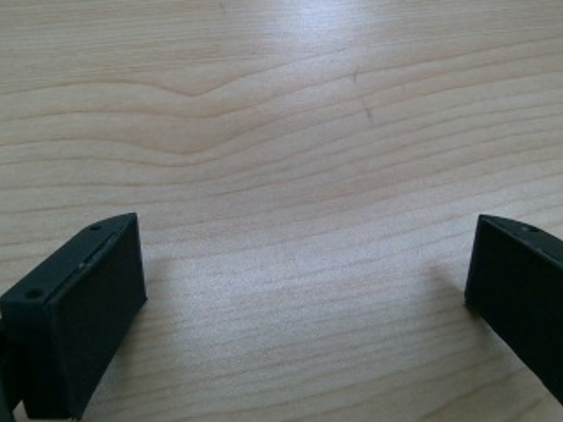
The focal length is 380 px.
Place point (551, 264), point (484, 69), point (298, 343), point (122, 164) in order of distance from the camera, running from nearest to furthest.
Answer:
point (551, 264) → point (298, 343) → point (122, 164) → point (484, 69)

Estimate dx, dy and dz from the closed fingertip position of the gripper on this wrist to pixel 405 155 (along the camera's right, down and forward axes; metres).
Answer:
(0.033, -0.025, 0.009)

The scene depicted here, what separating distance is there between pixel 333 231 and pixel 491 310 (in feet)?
0.144

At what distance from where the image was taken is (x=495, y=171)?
0.395 feet

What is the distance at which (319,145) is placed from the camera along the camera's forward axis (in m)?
0.124

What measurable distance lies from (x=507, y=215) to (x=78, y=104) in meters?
0.142

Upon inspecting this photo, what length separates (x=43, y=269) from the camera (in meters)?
0.064

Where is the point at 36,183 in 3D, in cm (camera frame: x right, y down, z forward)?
(-7.5, -0.8, 11.4)

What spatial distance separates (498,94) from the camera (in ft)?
0.445

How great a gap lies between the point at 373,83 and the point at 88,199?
10.3 centimetres

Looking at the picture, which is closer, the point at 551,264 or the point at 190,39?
the point at 551,264

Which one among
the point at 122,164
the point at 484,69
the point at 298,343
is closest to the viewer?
the point at 298,343

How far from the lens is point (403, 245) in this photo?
10.8 cm

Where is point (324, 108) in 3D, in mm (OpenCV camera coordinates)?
(15, -35, 131)

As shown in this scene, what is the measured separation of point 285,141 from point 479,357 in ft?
0.265

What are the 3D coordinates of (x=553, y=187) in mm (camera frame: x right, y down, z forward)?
(83, -7, 118)

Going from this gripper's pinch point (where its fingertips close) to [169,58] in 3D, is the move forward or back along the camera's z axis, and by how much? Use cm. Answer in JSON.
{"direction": "forward", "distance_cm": 2.7}

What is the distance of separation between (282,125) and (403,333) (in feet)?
0.239

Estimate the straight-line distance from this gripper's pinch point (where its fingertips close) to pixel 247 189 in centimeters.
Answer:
2.2

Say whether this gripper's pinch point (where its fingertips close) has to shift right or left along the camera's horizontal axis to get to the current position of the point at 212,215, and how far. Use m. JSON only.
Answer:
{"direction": "left", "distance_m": 0.027}

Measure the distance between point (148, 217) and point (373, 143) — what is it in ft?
0.242

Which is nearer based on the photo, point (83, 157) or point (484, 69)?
point (83, 157)

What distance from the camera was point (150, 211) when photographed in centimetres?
11.1

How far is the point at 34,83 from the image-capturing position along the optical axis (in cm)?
13.3

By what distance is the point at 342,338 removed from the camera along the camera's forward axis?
0.314ft

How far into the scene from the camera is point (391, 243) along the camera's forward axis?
10.8cm

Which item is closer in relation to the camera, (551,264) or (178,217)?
(551,264)
